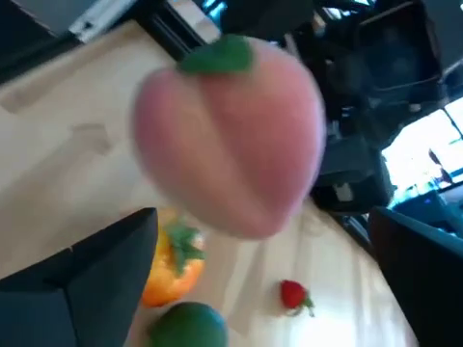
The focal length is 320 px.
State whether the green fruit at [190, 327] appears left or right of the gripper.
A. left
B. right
A.
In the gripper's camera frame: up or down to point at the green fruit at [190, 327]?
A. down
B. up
A.
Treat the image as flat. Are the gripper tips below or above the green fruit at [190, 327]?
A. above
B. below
A.
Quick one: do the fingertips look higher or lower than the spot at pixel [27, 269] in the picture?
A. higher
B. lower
A.
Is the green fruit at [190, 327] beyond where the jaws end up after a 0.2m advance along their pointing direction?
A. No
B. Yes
A.
